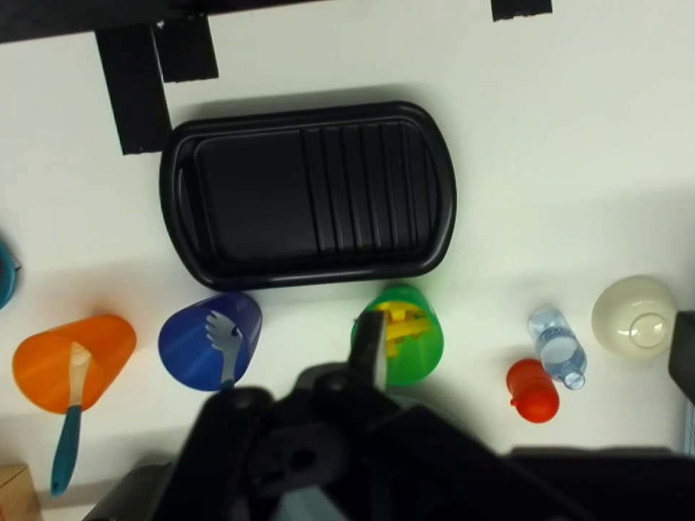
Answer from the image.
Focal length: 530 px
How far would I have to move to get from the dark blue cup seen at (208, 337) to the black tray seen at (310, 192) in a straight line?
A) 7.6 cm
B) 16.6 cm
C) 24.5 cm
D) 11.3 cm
B
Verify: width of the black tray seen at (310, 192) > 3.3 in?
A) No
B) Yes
B
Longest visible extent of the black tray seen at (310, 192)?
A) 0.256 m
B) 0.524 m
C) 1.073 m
A
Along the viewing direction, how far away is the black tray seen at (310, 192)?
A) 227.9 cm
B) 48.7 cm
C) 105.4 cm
B
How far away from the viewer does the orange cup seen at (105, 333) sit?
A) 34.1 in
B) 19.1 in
B
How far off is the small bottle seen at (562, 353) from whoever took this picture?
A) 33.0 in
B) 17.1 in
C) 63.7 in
B
